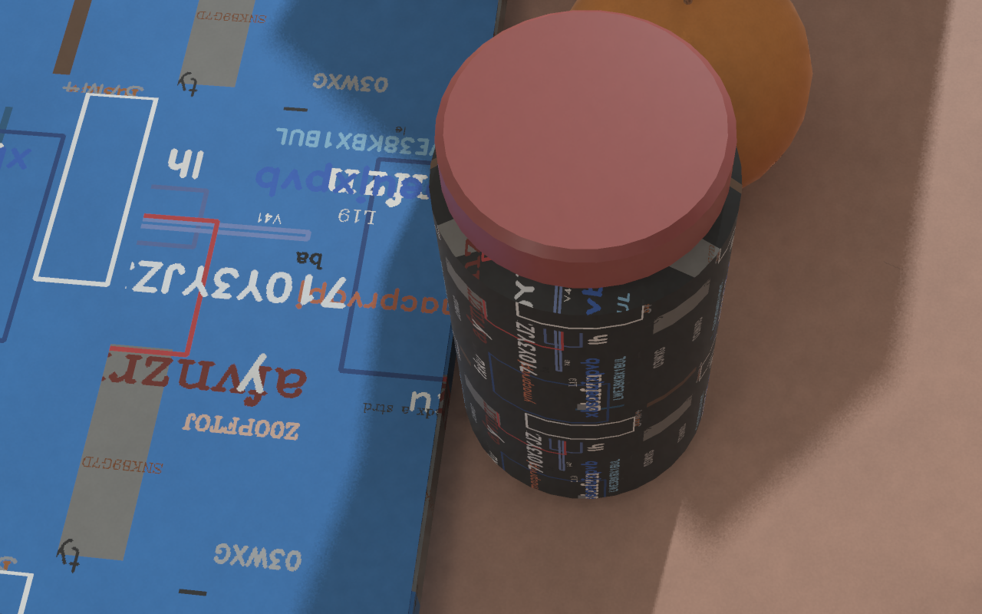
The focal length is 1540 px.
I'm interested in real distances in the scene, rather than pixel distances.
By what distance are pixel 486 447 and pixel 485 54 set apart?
134 millimetres

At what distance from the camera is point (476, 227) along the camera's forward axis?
31.7 cm

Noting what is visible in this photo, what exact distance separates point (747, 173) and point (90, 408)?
0.650 ft

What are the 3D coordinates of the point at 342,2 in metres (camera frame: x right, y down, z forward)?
(-0.048, -0.098, 0.497)

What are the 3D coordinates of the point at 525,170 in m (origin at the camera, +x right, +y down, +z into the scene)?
(0.007, -0.028, 0.318)

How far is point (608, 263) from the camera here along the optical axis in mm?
311

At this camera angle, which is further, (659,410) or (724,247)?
(659,410)

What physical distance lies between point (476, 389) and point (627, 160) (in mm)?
98

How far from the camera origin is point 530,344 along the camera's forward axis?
1.127 ft

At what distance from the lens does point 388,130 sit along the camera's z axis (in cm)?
47.4

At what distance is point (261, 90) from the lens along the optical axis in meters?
0.483

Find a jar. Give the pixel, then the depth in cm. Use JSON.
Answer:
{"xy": [585, 245], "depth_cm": 31.0}

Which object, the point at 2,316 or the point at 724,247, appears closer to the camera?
the point at 724,247

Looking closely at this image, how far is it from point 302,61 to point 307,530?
15.6 centimetres

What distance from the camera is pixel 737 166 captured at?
338mm

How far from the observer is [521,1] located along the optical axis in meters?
0.511

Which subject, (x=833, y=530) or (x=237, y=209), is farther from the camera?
(x=237, y=209)

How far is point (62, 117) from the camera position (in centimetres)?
48.2
